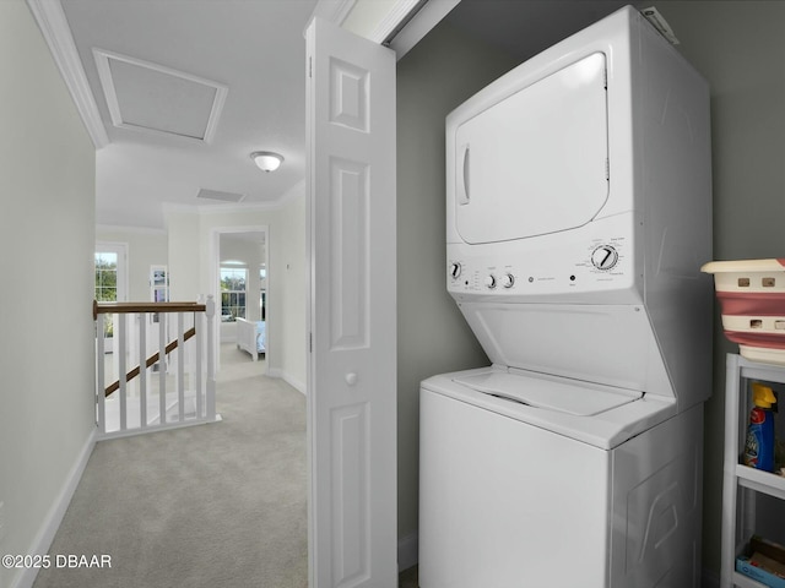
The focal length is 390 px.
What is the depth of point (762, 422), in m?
1.122
